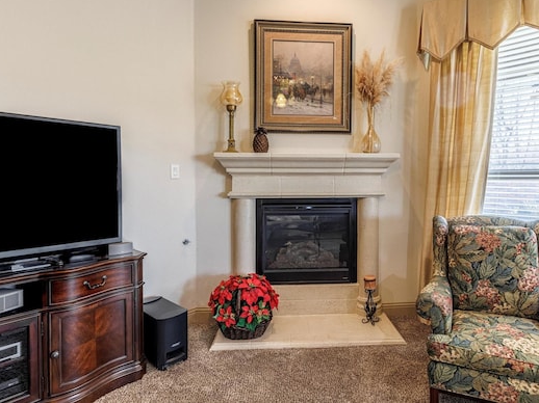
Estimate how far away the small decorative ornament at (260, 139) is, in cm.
265.2
